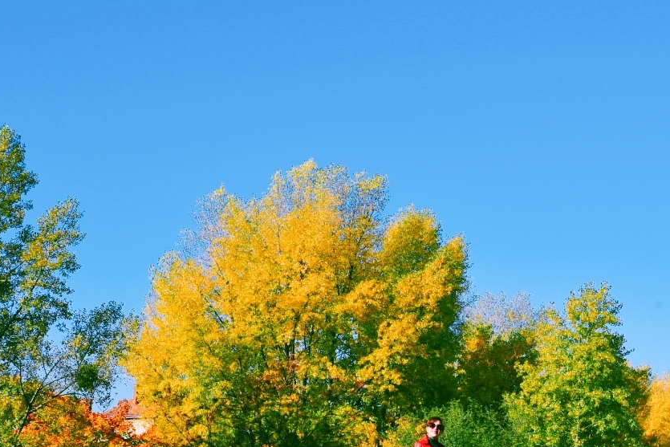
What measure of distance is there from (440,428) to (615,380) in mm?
27460

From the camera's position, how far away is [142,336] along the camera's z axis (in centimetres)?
3234

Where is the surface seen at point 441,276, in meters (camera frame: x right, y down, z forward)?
(3.87, 1.92, 33.40)

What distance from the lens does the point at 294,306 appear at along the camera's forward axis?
30957mm

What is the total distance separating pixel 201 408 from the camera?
3052cm

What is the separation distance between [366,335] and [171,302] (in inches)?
277

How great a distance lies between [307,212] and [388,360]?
607 cm

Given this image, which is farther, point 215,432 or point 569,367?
point 569,367

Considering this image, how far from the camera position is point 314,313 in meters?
31.2

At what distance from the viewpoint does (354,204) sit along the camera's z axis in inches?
1456

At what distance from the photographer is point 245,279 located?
31.6 meters

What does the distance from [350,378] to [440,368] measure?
538 cm

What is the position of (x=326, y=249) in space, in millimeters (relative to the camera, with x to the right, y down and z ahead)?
(-251, 904, 32575)

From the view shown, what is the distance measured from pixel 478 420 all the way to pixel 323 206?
34.3 feet

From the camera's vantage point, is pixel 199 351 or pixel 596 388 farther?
pixel 596 388

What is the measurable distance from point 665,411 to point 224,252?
30.4m

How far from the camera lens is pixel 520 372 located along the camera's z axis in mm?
38944

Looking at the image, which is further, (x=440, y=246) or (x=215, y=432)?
(x=440, y=246)

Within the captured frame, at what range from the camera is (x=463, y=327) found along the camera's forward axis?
41542 millimetres

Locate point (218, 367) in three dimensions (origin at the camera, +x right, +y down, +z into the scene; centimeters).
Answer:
(-374, 467, 3076)

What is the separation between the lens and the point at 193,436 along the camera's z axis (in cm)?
3124
